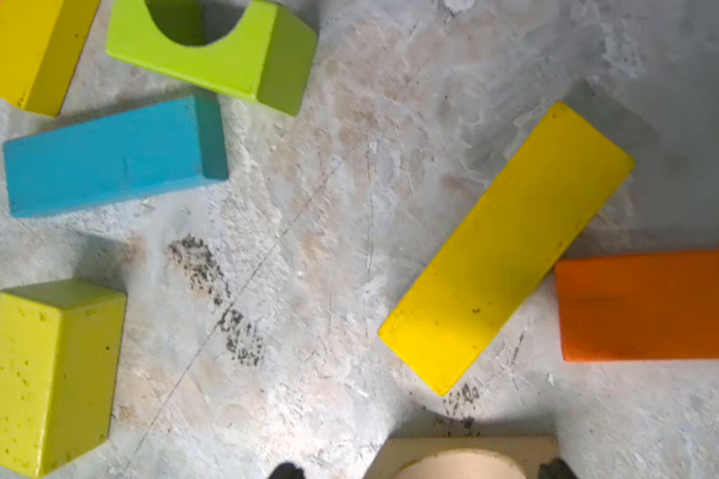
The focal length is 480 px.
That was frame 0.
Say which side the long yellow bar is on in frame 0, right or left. Right.
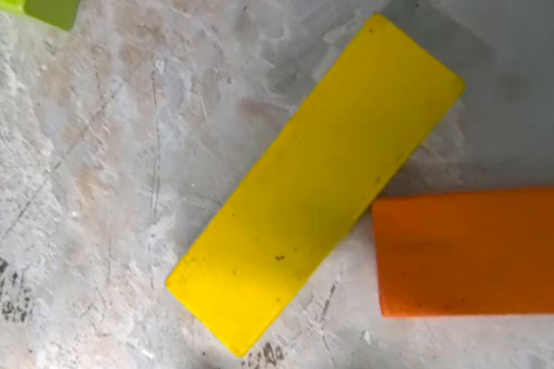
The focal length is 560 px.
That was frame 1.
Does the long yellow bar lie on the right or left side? Right.
